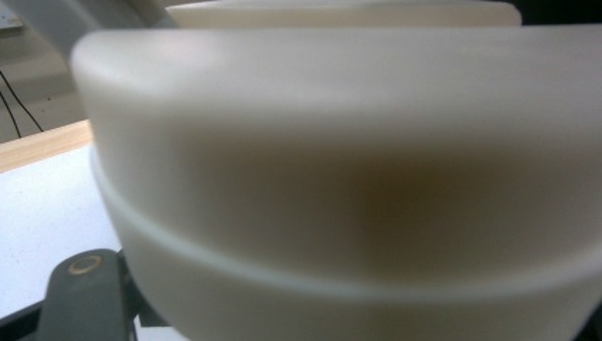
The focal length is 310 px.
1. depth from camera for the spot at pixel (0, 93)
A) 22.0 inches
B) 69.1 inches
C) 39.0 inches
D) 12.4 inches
C
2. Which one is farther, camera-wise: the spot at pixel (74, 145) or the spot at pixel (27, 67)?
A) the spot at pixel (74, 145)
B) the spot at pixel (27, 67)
B
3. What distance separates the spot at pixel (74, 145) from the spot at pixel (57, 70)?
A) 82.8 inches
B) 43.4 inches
B
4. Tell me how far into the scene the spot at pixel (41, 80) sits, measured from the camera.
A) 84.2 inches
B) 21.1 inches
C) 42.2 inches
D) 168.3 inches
C
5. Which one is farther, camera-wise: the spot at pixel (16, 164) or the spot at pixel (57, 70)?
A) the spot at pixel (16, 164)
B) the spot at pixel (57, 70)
B
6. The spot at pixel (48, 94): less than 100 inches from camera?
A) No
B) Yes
B
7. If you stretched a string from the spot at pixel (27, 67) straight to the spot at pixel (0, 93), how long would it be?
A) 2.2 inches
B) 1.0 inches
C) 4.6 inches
C
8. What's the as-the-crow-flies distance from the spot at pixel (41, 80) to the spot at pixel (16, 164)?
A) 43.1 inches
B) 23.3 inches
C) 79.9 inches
A
